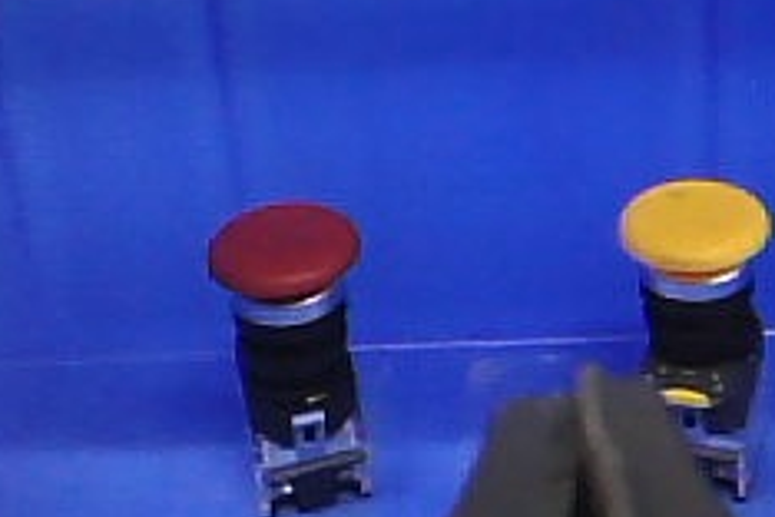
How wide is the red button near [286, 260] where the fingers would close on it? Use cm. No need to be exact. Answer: Approximately 4 cm
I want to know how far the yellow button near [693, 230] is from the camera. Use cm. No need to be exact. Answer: Approximately 41 cm
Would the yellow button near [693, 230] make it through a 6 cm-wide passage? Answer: Yes
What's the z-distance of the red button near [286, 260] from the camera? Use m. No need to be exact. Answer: Approximately 0.41 m
